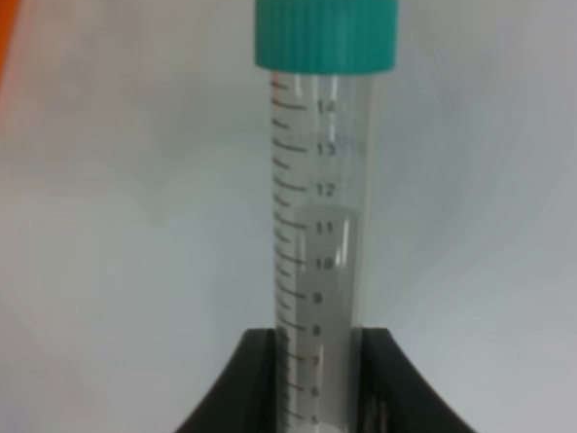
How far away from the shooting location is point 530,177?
320 mm

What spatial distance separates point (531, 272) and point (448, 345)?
60 mm

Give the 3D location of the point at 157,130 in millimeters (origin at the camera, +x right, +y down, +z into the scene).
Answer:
(-69, -45, 313)

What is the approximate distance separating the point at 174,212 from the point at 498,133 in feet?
0.583

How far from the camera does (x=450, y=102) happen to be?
316 mm

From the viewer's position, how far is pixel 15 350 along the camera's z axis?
0.319 meters

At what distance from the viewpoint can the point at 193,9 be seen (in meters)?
0.310

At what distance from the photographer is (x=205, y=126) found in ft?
1.030

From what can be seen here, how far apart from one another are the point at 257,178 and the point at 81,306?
0.115 metres

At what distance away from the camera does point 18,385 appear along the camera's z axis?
0.320 m

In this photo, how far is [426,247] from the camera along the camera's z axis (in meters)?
0.321

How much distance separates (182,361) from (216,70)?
0.156 metres

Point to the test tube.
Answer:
(317, 230)

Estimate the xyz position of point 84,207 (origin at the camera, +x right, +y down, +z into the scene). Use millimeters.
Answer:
(-107, -5, 315)

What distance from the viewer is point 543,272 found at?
1.061ft
